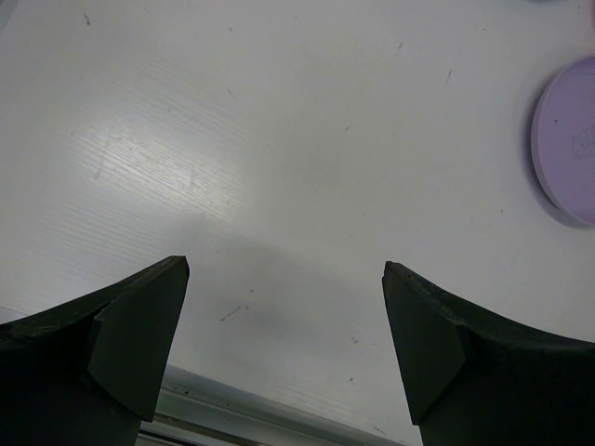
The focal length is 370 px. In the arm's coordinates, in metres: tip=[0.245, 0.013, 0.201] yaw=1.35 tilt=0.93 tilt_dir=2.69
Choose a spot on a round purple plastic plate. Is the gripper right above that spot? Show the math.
Round purple plastic plate: pixel (562, 130)
Going straight down, the gripper lands at: (232, 246)
Offset right in the picture ≈ 0.383 m
Offset up in the picture ≈ 0.133 m
Picture right, in the arm's axes = (cos(yaw), sin(yaw)) = (cos(1.35), sin(1.35)) = (0.219, 0.976)
Picture up, in the arm's axes = (-sin(yaw), cos(yaw)) = (-0.976, 0.219)
Move = offset right * picture right + offset up * picture up = 0.383 * (0.219, 0.976) + 0.133 * (-0.976, 0.219) = (-0.046, 0.403) m
Goal = tip + move = (0.245, 0.013) + (-0.046, 0.403) = (0.199, 0.416) m
Length of the move = sqrt((-0.046)^2 + 0.403^2) = 0.406 m
Lined up (within 0.02 m)? 0.406 >= 0.02, so no
